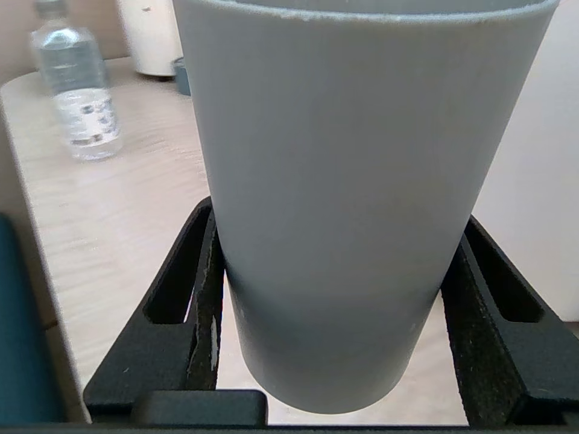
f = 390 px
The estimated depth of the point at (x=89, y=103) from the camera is 0.523 metres.
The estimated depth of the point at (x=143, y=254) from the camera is 0.390 metres.
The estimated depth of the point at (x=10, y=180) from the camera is 0.993 metres.
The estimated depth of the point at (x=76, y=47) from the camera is 0.495 metres.
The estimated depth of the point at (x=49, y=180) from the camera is 0.507 metres.
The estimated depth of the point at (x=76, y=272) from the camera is 0.368 metres.
